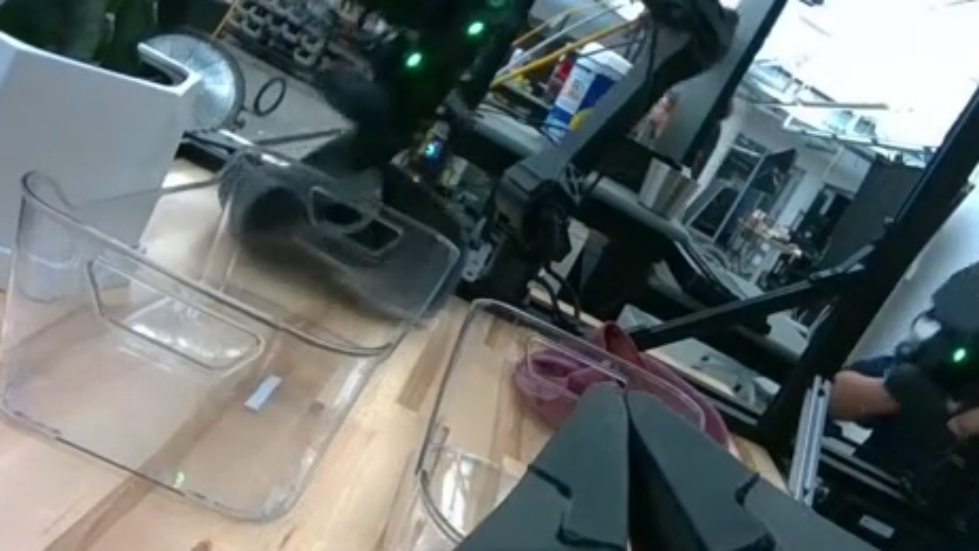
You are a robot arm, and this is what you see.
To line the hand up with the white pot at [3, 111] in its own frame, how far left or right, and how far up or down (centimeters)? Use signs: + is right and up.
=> [-30.6, 2.6]
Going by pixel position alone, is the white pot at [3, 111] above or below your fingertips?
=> above
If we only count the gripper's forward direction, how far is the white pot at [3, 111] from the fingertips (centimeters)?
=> 26.9
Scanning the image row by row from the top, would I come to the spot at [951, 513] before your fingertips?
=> no
